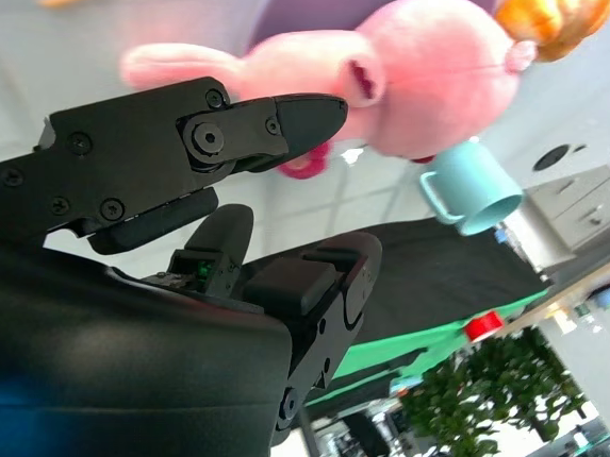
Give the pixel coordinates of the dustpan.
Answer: No dustpan in view, so I can't say.
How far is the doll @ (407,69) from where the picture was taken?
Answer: ~9.4 inches.
